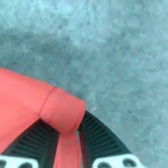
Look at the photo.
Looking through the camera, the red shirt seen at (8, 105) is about 0.12 metres away.
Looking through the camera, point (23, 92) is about 0.11 metres away.
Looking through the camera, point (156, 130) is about 0.15 metres away.
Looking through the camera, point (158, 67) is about 0.14 metres away.
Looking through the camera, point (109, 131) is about 0.10 metres away.
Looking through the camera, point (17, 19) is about 0.12 metres away.
